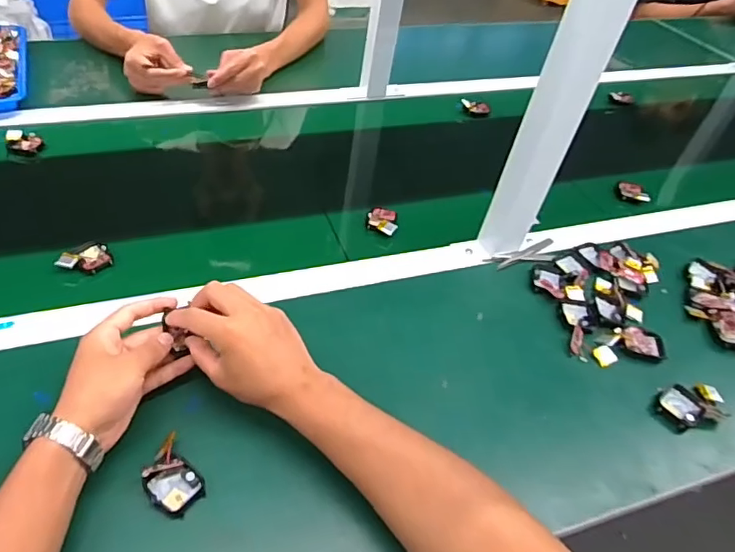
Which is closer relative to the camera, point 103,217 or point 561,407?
point 561,407

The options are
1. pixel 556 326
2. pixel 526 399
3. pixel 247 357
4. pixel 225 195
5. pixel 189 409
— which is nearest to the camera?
pixel 247 357

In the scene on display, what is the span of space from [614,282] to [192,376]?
0.502 meters

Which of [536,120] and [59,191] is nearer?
[536,120]

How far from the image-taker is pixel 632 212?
80.8 cm

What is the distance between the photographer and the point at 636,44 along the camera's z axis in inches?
54.37

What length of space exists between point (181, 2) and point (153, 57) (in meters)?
0.266

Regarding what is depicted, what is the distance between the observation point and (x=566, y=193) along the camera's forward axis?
85.9 cm

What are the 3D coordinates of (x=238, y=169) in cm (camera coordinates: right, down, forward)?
(-31.7, -26.1, 125.0)

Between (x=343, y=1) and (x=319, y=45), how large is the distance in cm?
158.9

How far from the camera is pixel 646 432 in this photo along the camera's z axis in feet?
1.752

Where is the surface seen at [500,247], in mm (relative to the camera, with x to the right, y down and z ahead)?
(164, -37, 667)

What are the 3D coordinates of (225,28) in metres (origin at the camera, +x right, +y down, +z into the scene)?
(-0.294, -0.512, 1.040)

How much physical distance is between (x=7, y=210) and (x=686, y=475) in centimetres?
138.5

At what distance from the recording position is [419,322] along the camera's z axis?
58.6 cm

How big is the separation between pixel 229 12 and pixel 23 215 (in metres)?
0.706

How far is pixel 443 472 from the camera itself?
15.88 inches

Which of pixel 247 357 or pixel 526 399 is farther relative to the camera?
pixel 526 399

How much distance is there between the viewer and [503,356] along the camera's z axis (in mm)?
562

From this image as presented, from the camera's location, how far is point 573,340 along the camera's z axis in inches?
23.41

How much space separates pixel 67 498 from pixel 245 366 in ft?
0.508

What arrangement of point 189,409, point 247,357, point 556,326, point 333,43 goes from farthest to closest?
point 333,43, point 556,326, point 189,409, point 247,357

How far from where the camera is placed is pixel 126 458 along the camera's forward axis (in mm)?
428
